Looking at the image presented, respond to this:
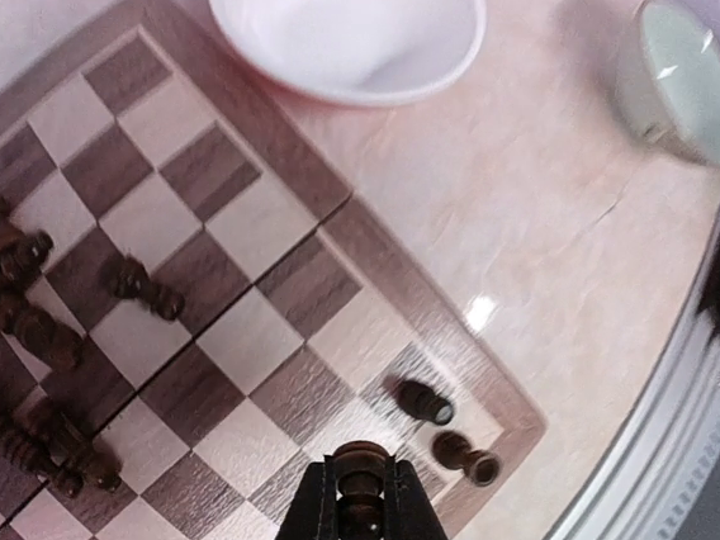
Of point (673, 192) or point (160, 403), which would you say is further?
point (673, 192)

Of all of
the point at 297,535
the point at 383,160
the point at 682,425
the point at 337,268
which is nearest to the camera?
the point at 297,535

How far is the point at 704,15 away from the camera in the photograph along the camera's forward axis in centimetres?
33.5

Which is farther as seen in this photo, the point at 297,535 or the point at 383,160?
the point at 383,160

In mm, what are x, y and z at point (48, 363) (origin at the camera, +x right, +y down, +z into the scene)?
(-110, 34, 130)

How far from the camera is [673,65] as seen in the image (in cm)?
22.9

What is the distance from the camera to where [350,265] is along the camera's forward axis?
17.5 centimetres

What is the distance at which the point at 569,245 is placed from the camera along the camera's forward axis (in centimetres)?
23.6

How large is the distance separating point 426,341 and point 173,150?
0.127m

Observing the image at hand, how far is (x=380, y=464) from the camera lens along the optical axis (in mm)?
89

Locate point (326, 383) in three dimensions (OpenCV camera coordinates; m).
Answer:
(-0.013, 0.044, 0.169)

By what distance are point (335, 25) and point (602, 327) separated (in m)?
0.221

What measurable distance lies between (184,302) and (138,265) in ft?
0.070

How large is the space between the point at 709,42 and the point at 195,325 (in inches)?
14.20

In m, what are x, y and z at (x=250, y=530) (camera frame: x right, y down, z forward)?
(-0.043, 0.105, 0.155)

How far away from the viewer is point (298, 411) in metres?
0.165

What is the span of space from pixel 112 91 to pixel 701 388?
16.01 inches

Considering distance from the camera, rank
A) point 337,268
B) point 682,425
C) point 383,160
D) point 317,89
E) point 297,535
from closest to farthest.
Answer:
point 297,535 → point 317,89 → point 337,268 → point 383,160 → point 682,425

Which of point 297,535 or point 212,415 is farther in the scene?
point 212,415

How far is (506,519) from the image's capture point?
21.2cm

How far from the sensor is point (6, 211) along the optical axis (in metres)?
0.137

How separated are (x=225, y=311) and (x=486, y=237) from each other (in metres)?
0.132

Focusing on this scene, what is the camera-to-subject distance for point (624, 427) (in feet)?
0.781
